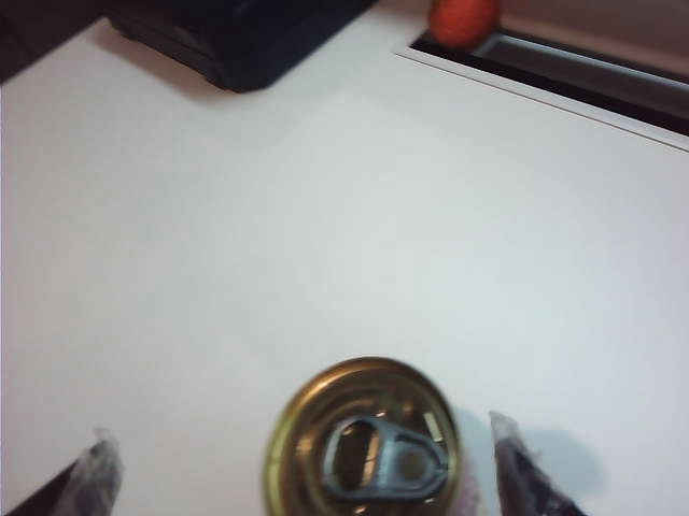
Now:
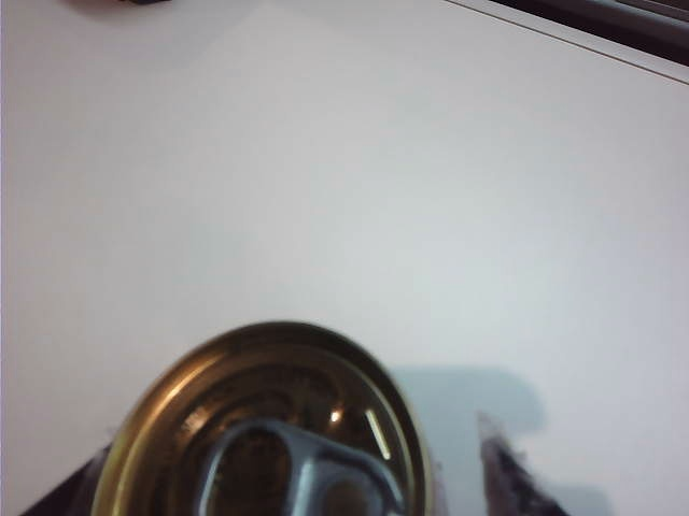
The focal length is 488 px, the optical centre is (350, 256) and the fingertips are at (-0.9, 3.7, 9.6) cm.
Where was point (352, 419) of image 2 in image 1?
[416, 418]
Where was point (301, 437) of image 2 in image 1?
[386, 426]
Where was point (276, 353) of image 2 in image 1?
[373, 374]
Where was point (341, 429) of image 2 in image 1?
[410, 423]
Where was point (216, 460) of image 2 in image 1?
[336, 438]
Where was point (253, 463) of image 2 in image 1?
[357, 441]
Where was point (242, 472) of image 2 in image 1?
[351, 446]
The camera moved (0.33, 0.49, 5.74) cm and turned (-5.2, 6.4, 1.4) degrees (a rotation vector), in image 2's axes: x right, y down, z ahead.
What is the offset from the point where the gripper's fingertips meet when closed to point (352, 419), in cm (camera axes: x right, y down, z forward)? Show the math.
Same point in image 1: (416, 418)
Lens distortion: small
Corrected for the turn = (416, 418) rotated by (5.2, -6.4, -1.4) degrees = (363, 368)
Parallax in y = 368 - 419 = -51 px
Pixels from centre = 368 - 256 = 112 px
Depth = (focal length * move down - pixels from centre * move ahead) / parallax = (488 * 0.49 - 112 * 5.74) / (-51) = (239.12 - 642.88) / (-51) = -403.76 / (-51) = 7.9 cm
Right of the camera = (x - centre x) * depth / focal length = (352 - 350) * 7.9 / 488 = 0.0 cm
Down from the camera = (y - centre y) * depth / focal length = (419 - 256) * 7.9 / 488 = 2.6 cm
Offset = (right, down, depth) - fingertips = (0.0, 2.6, 7.9) - (-0.9, 3.7, 9.6) = (0.9, -1.1, -1.7) cm
Is that point where the fingertips would close? maybe
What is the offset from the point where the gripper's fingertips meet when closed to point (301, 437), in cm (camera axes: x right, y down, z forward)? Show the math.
Same point in image 1: (386, 426)
Lens distortion: small
Corrected for the turn = (386, 426) rotated by (5.2, -6.4, -1.4) degrees = (335, 377)
Parallax in y = 377 - 437 = -60 px
Pixels from centre = 377 - 256 = 121 px
Depth = (focal length * move down - pixels from centre * move ahead) / parallax = (488 * 0.49 - 121 * 5.74) / (-60) = (239.12 - 694.54) / (-60) = -455.42 / (-60) = 7.6 cm
Right of the camera = (x - centre x) * depth / focal length = (301 - 350) * 7.6 / 488 = -0.8 cm
Down from the camera = (y - centre y) * depth / focal length = (437 - 256) * 7.6 / 488 = 2.8 cm
Offset = (right, down, depth) - fingertips = (-0.8, 2.8, 7.6) - (-0.9, 3.7, 9.6) = (0.1, -0.9, -2.0) cm
Is that point where the fingertips would close? no
